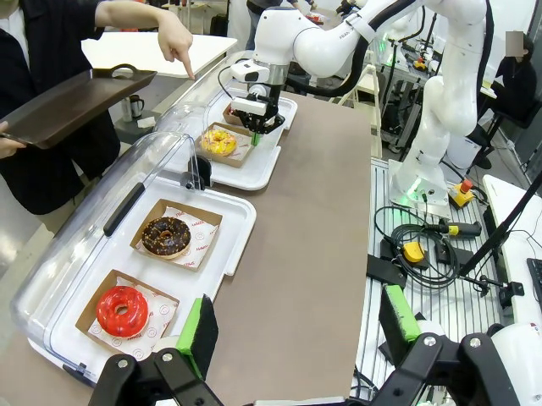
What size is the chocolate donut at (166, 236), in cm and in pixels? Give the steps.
Physical size ≈ 9.3 cm
Edges: (141, 238), (190, 238)
Apparent size = 190 − 141 = 49 px
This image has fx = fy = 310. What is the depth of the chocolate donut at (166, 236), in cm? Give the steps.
Depth = focal length × physical size ÷ apparent size = 310 × 9.3 ÷ 49 = 58.8 cm
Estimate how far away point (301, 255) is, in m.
0.603
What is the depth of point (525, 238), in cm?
81.3
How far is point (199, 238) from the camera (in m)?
0.592
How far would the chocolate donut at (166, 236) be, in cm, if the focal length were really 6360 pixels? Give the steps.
Depth = focal length × physical size ÷ apparent size = 6360 × 9.3 ÷ 49 = 1207.1 cm
